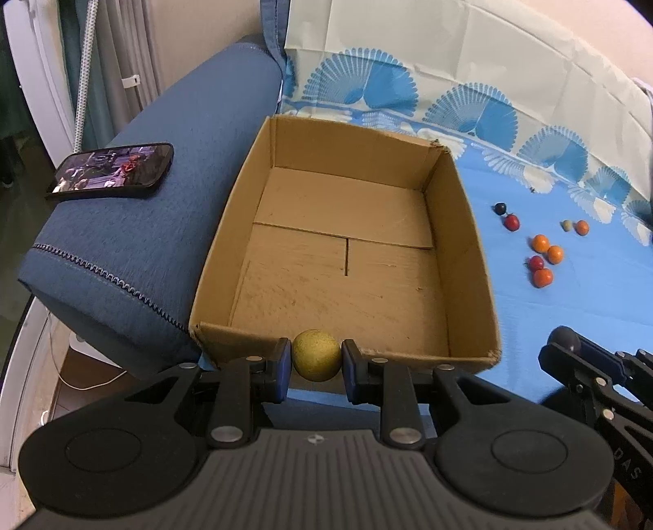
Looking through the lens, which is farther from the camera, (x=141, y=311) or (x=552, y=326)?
(x=552, y=326)

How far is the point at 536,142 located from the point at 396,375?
0.868 metres

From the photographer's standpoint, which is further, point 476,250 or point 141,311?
point 476,250

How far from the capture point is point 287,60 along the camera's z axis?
0.565m

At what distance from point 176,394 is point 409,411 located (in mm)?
63

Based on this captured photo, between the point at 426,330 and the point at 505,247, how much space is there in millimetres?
276

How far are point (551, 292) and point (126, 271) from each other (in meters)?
0.632

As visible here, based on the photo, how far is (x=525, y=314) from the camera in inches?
16.08

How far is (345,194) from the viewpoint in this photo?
1.540ft

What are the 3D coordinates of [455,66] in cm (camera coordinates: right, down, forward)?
(31.8, -47.9, 52.9)

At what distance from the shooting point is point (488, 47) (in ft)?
1.555

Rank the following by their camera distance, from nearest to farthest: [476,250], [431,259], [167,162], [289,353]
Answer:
[289,353], [167,162], [476,250], [431,259]

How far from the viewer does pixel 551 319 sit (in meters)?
0.406

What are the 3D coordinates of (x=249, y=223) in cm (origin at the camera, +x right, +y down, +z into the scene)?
(-9.1, -6.6, 39.4)

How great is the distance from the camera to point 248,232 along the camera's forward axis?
399 mm

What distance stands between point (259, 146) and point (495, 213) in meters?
0.463

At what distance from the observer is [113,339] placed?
0.764 feet

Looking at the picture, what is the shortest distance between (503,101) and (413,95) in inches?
9.45

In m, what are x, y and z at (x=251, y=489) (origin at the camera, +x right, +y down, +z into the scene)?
(-0.012, 0.039, 0.044)

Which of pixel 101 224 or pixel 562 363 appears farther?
pixel 101 224

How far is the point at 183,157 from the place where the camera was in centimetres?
31.1

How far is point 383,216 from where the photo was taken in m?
0.452

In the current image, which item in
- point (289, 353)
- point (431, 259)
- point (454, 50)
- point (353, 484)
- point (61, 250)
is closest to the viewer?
point (353, 484)
